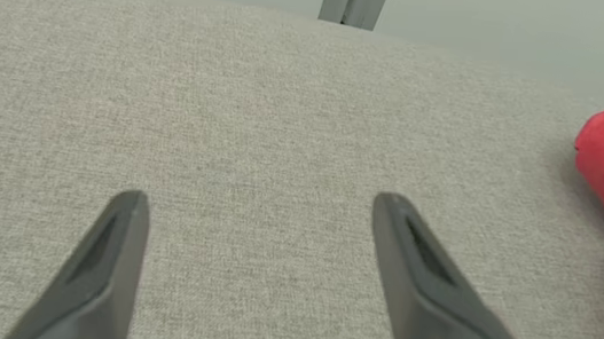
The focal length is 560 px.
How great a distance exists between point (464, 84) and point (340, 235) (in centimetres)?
19.3

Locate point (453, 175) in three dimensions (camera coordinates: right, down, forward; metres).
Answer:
(0.075, 0.003, 0.283)

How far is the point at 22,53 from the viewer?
263 millimetres

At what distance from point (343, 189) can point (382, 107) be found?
0.281ft

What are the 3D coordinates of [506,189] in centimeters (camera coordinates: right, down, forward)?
(10.2, 1.0, 28.7)

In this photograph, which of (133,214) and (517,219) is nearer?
(133,214)

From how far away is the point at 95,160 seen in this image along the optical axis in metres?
0.219

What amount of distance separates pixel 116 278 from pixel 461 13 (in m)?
0.741

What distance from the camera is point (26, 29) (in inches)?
11.08

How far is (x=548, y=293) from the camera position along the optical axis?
238 mm

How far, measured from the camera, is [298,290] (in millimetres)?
202

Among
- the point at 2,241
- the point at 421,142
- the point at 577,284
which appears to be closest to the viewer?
the point at 2,241

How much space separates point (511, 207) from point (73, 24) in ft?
0.812

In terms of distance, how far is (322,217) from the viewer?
234 mm

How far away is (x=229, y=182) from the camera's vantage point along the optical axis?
23.3cm

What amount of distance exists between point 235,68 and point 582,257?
0.194 m

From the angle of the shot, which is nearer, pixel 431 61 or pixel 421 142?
pixel 421 142

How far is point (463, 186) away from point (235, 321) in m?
0.144

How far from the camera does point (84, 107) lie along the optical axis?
0.797 feet

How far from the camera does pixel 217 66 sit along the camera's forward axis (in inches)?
11.98

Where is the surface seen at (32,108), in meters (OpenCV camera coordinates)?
(-0.116, -0.027, 0.232)

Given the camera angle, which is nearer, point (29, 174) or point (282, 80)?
point (29, 174)

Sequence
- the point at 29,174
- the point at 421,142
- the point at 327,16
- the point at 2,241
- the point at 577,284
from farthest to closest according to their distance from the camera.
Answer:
1. the point at 327,16
2. the point at 421,142
3. the point at 577,284
4. the point at 29,174
5. the point at 2,241
